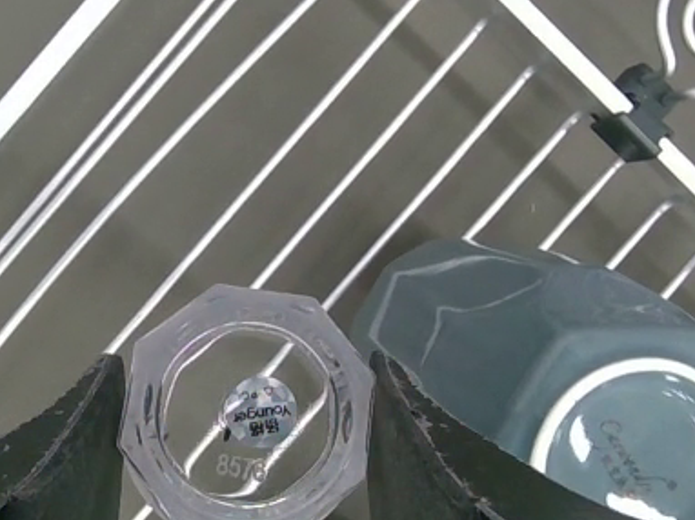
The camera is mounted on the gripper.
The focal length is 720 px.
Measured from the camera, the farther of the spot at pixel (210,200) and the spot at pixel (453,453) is the spot at pixel (210,200).
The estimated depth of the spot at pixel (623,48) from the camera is 312 mm.
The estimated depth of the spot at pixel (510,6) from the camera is 232 mm.
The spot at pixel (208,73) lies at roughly 282 mm from the camera.
